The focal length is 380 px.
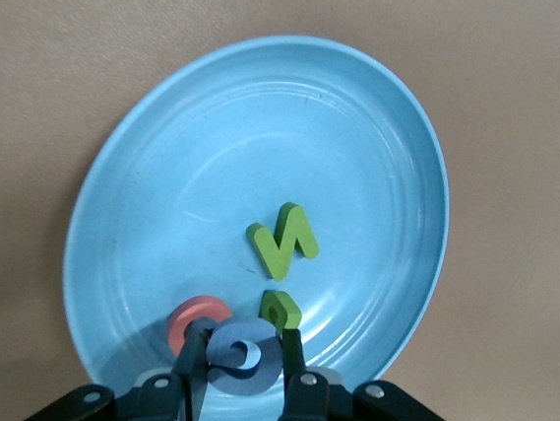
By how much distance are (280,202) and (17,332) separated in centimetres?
12.6

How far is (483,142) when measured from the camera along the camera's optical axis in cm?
25.9

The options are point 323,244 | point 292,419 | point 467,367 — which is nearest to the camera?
point 292,419

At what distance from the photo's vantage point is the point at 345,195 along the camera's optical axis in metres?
0.209

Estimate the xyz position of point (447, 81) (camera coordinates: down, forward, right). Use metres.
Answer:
(-0.078, 0.231, 0.101)

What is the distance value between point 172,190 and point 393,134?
0.119 m

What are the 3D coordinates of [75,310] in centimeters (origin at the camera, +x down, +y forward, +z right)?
(3.7, 13.7, -7.5)

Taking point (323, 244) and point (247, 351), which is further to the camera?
point (323, 244)

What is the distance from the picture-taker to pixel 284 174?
7.42 inches

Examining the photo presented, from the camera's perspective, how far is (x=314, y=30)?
7.22 inches

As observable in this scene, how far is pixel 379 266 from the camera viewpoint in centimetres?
22.9

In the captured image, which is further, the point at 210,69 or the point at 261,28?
the point at 261,28

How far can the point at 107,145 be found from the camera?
0.419ft

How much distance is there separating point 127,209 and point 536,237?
1.044ft

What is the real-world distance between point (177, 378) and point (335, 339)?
12.7cm

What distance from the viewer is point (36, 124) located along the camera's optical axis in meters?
0.139

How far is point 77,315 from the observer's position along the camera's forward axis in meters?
0.138

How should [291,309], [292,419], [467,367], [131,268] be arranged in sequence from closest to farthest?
1. [292,419]
2. [131,268]
3. [291,309]
4. [467,367]

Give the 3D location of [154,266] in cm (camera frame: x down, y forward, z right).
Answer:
(2.5, 16.7, -5.6)

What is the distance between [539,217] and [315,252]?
224 mm

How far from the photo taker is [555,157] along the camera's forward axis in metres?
0.303

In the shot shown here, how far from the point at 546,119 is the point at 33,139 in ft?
1.075

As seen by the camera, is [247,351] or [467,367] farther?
[467,367]
